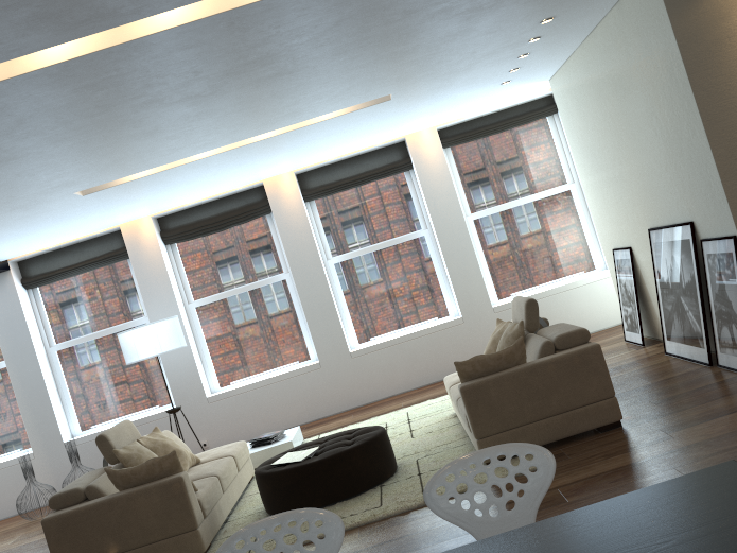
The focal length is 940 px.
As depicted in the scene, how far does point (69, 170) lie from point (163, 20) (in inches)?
118

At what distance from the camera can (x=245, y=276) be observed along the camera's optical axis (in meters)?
12.0

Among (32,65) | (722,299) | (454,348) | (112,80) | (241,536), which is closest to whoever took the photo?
(241,536)

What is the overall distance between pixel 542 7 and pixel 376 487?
3715mm

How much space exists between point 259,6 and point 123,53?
0.77 meters

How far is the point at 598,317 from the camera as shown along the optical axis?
37.9 ft

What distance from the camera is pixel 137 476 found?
21.2 ft

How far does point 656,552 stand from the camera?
6.59 feet

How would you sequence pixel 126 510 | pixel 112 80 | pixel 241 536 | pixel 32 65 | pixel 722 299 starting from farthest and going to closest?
pixel 722 299 > pixel 126 510 > pixel 112 80 > pixel 32 65 > pixel 241 536

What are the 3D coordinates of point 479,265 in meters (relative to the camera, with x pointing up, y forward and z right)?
(0.14, 11.89, 1.41)

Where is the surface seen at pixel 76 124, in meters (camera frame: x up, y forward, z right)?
(0.99, 6.14, -1.90)

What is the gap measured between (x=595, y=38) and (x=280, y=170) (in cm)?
418

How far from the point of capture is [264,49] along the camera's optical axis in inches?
225

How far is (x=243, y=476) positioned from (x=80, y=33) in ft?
15.8

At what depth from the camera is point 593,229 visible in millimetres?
11881

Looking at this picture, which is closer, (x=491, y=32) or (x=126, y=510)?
(x=126, y=510)

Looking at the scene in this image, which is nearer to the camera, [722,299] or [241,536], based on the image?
[241,536]

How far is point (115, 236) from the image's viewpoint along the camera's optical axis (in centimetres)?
1191

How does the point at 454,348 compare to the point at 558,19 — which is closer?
the point at 558,19

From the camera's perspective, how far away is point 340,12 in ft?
17.9

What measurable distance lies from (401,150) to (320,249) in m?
1.62

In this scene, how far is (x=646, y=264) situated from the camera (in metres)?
9.04

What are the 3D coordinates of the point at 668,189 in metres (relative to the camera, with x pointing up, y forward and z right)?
(0.72, 7.71, 2.48)
